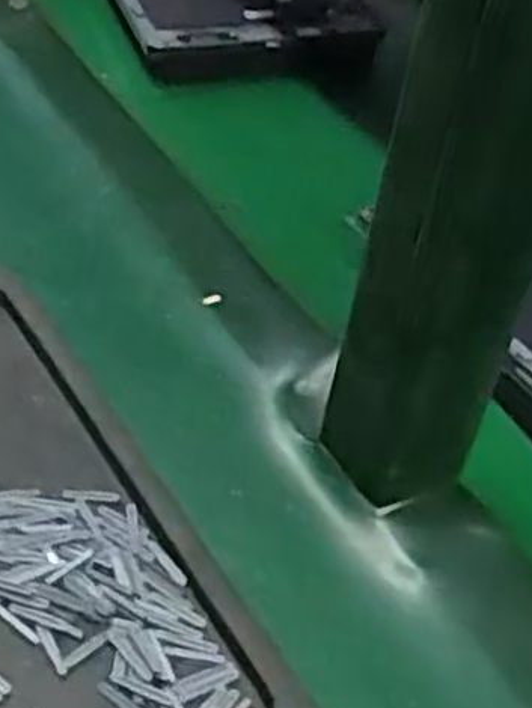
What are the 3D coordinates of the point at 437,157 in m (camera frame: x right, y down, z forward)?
(0.052, -0.060, 0.317)

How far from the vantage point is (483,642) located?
0.37 m

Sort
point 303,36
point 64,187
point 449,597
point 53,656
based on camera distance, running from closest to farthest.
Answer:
1. point 53,656
2. point 449,597
3. point 64,187
4. point 303,36

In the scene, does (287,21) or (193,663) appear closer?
(193,663)

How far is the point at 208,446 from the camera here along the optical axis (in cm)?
42.6

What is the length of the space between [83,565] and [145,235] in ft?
0.65

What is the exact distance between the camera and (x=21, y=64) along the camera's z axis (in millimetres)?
619

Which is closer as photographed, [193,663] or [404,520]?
[193,663]

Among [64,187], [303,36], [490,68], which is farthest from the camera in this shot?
[303,36]

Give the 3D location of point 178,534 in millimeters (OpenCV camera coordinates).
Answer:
(-32, 64, 375)

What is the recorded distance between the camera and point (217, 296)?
1.598 ft

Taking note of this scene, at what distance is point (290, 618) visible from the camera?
0.38 m

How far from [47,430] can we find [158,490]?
0.06 metres

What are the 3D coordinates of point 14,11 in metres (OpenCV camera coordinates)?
(-0.171, -0.233, 0.678)

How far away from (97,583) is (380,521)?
111mm

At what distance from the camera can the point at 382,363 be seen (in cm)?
37.1

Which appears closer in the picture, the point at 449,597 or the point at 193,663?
the point at 193,663

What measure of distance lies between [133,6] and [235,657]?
479 mm

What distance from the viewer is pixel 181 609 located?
1.175 ft

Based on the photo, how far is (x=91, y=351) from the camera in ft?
1.53

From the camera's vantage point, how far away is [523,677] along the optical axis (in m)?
0.36

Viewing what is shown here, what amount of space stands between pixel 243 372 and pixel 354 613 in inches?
4.83

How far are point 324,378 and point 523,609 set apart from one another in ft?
0.41
